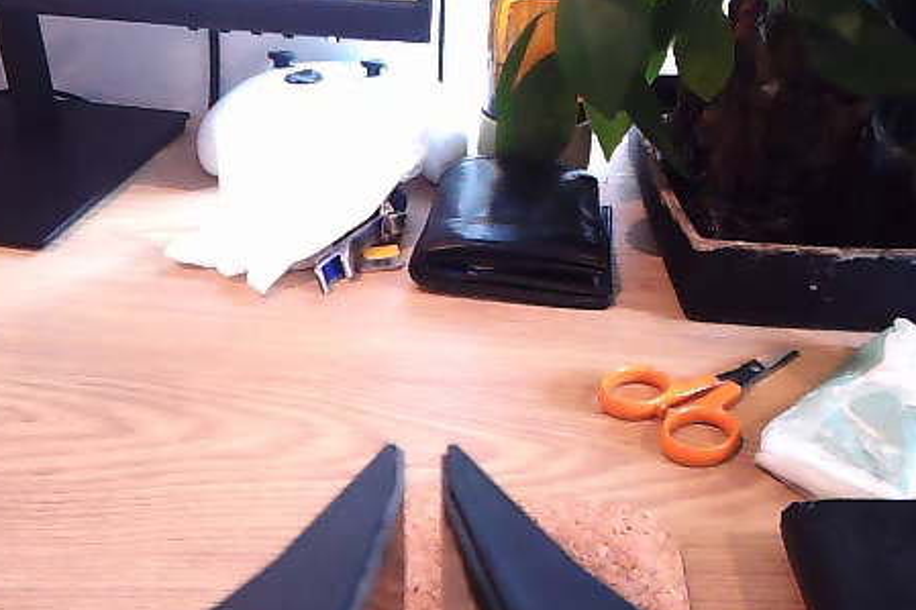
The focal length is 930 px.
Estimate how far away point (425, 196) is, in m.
0.521
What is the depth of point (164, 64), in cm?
62.4
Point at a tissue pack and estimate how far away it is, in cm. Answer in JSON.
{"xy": [896, 415], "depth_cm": 31.8}
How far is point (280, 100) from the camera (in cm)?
47.9
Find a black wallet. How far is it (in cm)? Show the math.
Position in the image: (517, 229)
Opposite edges: (427, 222), (612, 242)
Size in pixels = √((612 - 427)² + (242 - 222)²) = 186 px
Actual size ≈ 8.8 cm
Distance = focal length · actual size / size in pixels = 930 · 8.8 / 186 = 44.0 cm
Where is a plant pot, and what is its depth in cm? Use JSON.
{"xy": [804, 264], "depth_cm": 39.3}
